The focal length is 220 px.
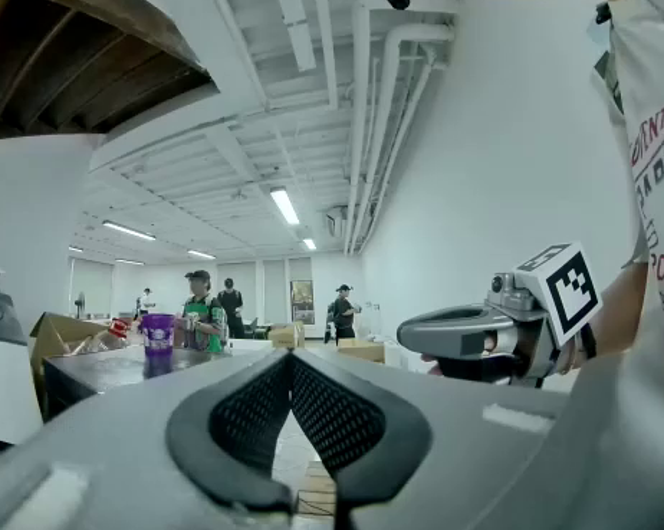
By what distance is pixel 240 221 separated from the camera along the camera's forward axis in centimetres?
391.5

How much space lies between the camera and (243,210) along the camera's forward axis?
11.161 feet

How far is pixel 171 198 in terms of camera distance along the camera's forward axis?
260.7cm

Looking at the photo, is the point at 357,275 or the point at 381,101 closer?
the point at 381,101

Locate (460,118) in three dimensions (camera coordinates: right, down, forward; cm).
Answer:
(77.1, -79.7, 103.4)

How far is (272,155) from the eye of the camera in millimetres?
2157

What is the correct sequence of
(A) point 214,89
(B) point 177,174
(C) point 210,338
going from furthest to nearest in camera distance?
(B) point 177,174 → (C) point 210,338 → (A) point 214,89

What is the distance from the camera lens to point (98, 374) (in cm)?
40.8

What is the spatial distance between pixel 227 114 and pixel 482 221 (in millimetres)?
1744

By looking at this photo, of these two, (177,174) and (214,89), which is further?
(177,174)

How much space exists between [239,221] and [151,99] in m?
2.98

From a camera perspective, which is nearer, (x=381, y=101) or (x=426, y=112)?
(x=381, y=101)

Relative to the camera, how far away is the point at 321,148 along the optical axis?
7.032 feet

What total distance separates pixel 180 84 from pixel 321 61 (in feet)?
3.29

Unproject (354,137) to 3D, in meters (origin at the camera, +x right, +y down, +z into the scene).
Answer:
(0.220, -1.053, 1.651)

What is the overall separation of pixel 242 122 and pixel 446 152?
142.4 cm

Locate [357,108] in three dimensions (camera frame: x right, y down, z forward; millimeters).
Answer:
(223, -1102, 1343)

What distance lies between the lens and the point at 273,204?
2.97 metres

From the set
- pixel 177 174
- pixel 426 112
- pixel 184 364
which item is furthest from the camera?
pixel 177 174

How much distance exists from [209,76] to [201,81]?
0.428ft

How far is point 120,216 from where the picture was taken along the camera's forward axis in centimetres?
269.0

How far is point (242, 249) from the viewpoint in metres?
4.96

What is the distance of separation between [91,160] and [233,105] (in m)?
1.43
